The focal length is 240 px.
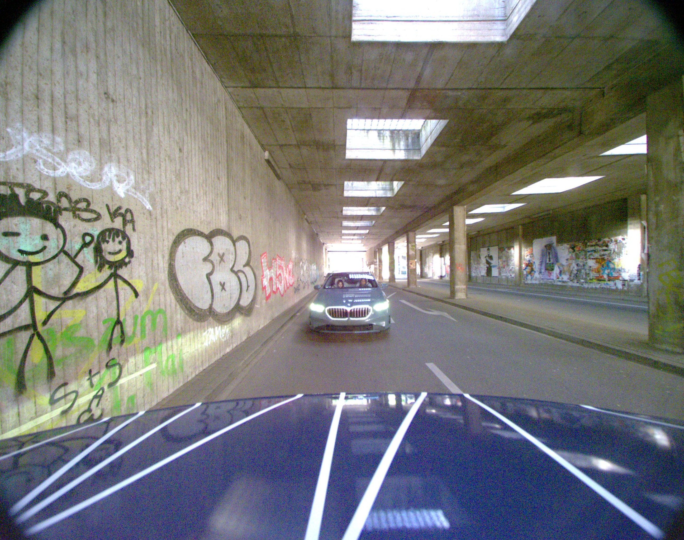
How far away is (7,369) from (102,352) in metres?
0.61

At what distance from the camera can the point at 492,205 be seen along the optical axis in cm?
1265

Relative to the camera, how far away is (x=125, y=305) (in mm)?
2389

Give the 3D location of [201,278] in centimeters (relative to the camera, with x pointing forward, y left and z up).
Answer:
(363, 215, -9)

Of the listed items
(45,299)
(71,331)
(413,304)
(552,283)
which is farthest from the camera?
(552,283)

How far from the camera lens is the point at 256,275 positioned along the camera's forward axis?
19.6ft

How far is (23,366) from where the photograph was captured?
161 centimetres

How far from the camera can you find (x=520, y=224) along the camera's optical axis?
17.5 metres

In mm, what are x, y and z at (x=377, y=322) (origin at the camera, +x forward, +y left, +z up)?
(5049, -718, -1035)

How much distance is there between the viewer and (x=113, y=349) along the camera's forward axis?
2.24m

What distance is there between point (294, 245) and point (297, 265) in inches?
43.1

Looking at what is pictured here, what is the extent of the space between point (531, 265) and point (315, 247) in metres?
16.0

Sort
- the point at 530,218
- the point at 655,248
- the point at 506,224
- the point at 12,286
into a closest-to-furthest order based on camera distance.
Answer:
1. the point at 12,286
2. the point at 655,248
3. the point at 530,218
4. the point at 506,224

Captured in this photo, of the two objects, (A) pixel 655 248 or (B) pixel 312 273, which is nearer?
(A) pixel 655 248

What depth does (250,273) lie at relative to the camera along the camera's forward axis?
5696 millimetres

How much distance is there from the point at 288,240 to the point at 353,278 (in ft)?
13.0

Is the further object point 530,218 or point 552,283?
point 530,218

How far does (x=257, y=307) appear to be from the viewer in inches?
238

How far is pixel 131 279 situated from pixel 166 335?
33.3 inches

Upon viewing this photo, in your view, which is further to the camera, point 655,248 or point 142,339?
point 655,248

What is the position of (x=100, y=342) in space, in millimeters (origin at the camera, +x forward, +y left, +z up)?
(2103, 2128, -611)

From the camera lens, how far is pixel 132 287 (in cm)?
247

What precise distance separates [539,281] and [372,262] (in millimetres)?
23502
